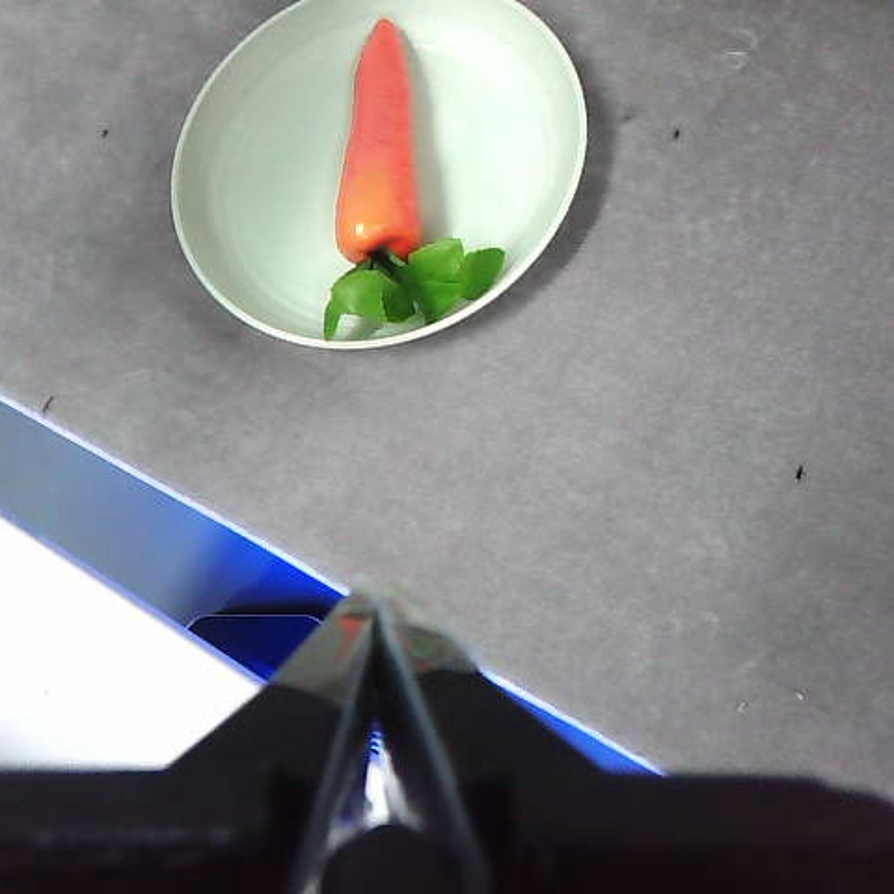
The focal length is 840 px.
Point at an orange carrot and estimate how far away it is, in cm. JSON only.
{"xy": [377, 187], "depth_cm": 36.6}
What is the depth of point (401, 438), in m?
0.375
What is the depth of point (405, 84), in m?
0.403
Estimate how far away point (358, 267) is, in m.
0.368
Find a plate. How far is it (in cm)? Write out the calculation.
Position in the image: (498, 92)
Endpoints: (172, 175), (578, 175)
Apparent span = 578 - 172 = 406 px
True span ≈ 19.7 cm
Depth = focal length × true span / apparent span = 840 × 19.7 / 406 = 40.8 cm
